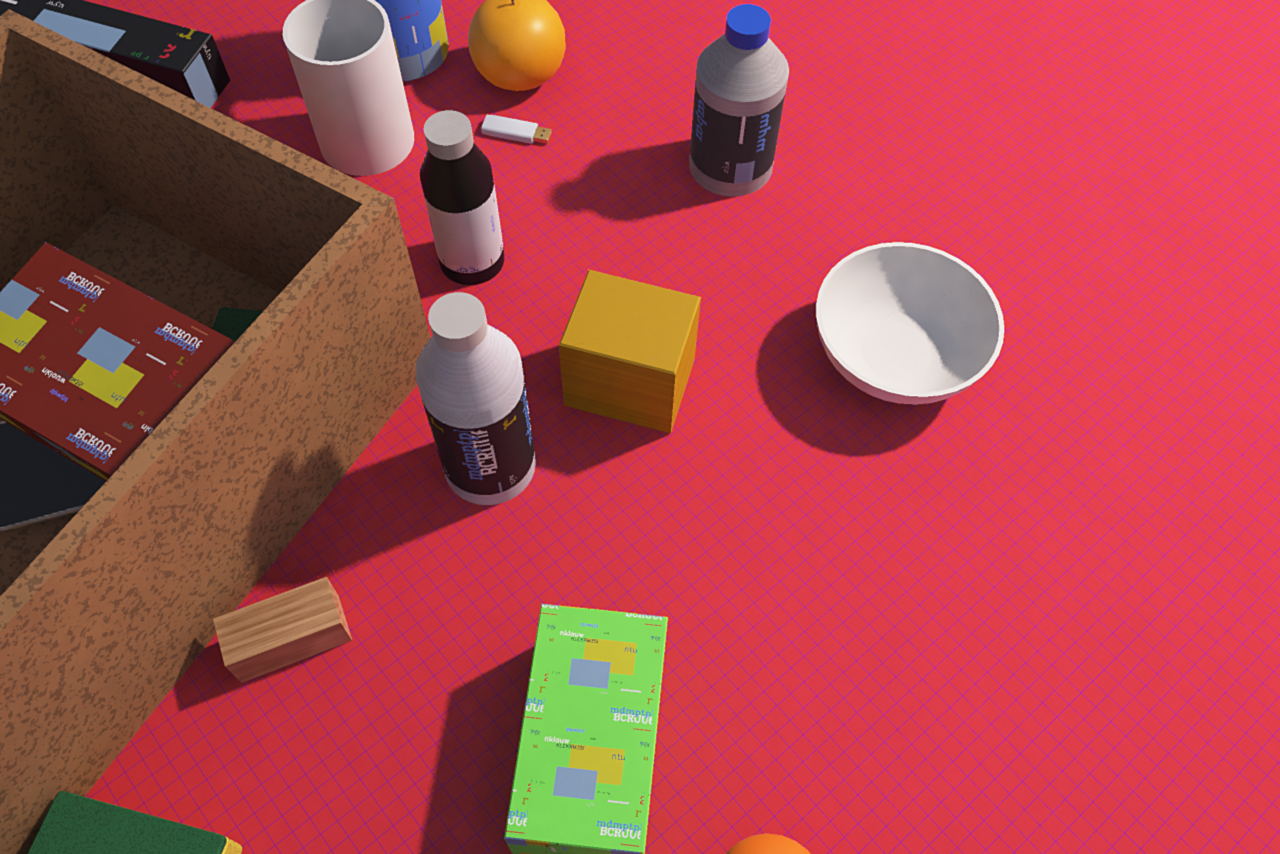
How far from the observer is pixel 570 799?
580 millimetres

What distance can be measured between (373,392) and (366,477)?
5.9cm

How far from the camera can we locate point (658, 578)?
70.7cm

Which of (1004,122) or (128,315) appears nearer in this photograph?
(128,315)

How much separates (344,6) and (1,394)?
36.7 centimetres

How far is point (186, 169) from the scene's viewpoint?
2.375 feet

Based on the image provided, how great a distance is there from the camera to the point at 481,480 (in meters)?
0.70

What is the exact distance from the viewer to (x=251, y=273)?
806 mm

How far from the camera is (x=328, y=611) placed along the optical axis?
0.66 m

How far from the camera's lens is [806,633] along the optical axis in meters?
0.69

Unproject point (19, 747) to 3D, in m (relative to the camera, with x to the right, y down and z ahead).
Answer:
(-0.311, 0.161, 0.561)

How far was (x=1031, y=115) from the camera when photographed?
0.91m

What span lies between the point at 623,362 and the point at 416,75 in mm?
365

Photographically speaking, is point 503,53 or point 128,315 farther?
point 503,53

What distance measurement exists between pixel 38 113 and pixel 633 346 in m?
0.43

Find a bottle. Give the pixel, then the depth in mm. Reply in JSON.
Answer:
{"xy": [461, 201], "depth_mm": 737}

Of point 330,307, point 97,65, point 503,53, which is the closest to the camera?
point 330,307

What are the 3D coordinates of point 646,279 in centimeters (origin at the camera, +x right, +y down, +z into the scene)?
(0.5, -10.8, 82.1)
